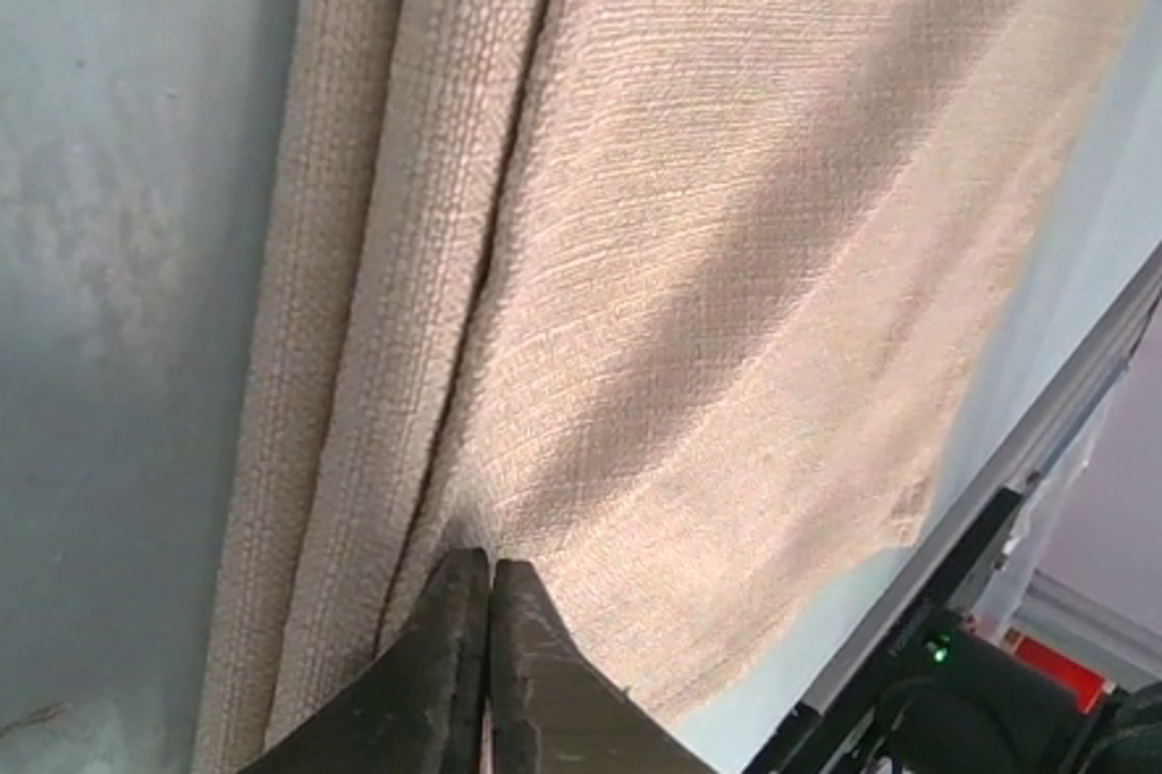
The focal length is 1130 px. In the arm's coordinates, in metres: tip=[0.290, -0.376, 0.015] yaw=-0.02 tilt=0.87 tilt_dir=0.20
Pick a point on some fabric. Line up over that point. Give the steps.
Fabric: pixel (743, 32)
Where the gripper would land: (468, 565)
Gap right in the picture ≈ 0.045 m
Gap up in the picture ≈ 0.060 m
Picture right, in the arm's axes = (cos(yaw), sin(yaw)) = (cos(-0.02), sin(-0.02)) = (1.000, -0.020)
Picture up, in the arm's axes = (-sin(yaw), cos(yaw)) = (0.020, 1.000)
Move = gap right * picture right + gap up * picture up = 0.045 * (1.000, -0.020) + 0.060 * (0.020, 1.000) = (0.046, 0.059) m
New position = tip + move = (0.290, -0.376) + (0.046, 0.059) = (0.336, -0.317) m
Distance to move = sqrt(0.046^2 + 0.059^2) = 0.075 m
Lined up to begin with (within 0.02 m)? 0.075 >= 0.02, so no
